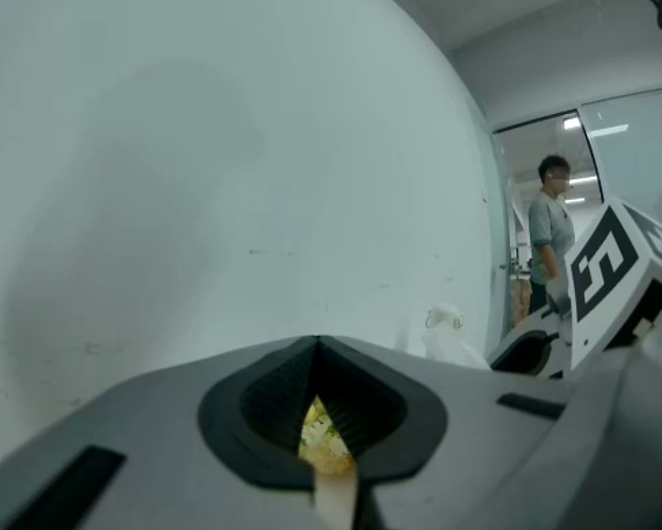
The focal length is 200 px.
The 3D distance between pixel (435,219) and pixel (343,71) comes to 0.478 metres.
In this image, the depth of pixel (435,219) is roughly 0.580 metres.
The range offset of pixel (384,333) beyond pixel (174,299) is 0.234 metres.
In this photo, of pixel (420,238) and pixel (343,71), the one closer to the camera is pixel (343,71).
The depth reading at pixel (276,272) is 0.289 metres.
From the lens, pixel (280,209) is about 0.288 metres away.
